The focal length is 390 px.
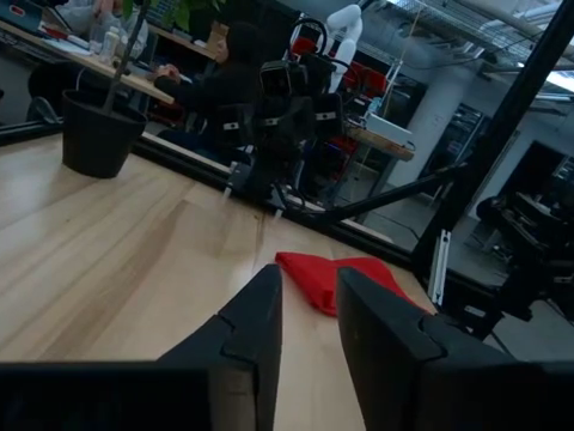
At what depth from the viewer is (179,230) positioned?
0.534 m

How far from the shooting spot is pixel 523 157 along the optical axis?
542.2 cm

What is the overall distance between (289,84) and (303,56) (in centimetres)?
7.1

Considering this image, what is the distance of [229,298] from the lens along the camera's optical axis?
43.3 centimetres

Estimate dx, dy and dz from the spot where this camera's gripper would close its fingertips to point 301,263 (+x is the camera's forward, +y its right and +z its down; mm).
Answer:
(449, 14, 50)

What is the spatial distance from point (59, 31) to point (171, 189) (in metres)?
2.119

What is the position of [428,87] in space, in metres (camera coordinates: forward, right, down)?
(5.382, 1.941, -1.748)

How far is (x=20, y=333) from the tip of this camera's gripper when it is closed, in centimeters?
27.1

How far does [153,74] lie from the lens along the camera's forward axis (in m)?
2.375

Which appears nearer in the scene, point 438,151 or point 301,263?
point 301,263

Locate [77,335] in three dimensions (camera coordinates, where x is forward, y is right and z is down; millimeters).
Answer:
(296, -165, 95)

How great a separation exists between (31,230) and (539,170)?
619.4cm

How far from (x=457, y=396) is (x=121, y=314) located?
1.116 ft

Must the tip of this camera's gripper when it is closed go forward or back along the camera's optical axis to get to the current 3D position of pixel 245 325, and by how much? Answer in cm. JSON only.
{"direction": "back", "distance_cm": 4.0}

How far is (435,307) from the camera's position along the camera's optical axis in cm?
70.0

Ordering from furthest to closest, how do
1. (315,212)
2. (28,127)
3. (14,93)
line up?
(14,93) → (315,212) → (28,127)

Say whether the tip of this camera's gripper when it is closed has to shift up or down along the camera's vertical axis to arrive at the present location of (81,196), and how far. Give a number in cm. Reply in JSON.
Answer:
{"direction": "up", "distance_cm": 4.5}

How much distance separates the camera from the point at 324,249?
71.3 cm

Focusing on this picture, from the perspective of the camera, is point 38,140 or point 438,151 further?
point 438,151

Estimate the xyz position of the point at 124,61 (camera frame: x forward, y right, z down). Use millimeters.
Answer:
(557, -237, -224)

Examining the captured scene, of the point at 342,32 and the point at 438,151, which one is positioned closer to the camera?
the point at 342,32

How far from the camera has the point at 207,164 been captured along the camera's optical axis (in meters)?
0.830

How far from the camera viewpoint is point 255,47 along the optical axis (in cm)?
203.6

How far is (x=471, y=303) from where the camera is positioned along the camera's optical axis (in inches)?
33.29

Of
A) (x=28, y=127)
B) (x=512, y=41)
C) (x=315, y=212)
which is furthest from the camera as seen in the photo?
(x=512, y=41)

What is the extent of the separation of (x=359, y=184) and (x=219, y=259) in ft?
11.910

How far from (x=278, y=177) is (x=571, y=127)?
610.8 centimetres
